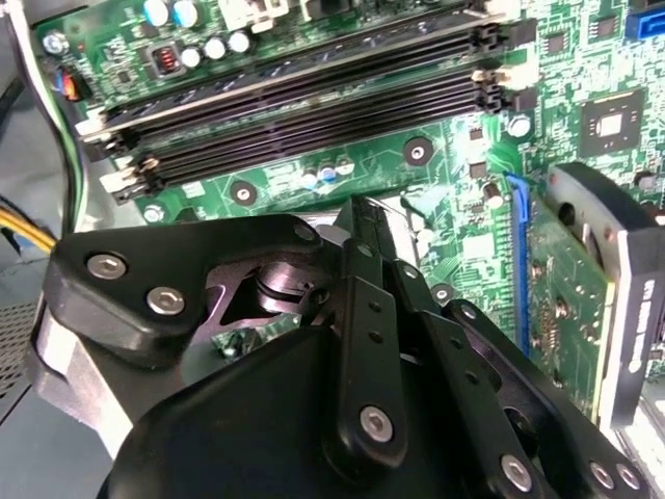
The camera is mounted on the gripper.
From the camera, how far is the point at (x=114, y=48)? Roughly is fine.
15 centimeters

Out of the point at (x=512, y=339) and the point at (x=570, y=145), which one is the farther away?
the point at (x=512, y=339)

How far is the point at (x=255, y=254) located from the point at (x=114, y=48)? Roughly is fine.
11 centimeters

Which is the more faraway one, the point at (x=460, y=122) or the point at (x=255, y=254)?
the point at (x=460, y=122)

How far is the point at (x=411, y=378) from me, looking through this camera? Roughly is fine.
9 centimeters

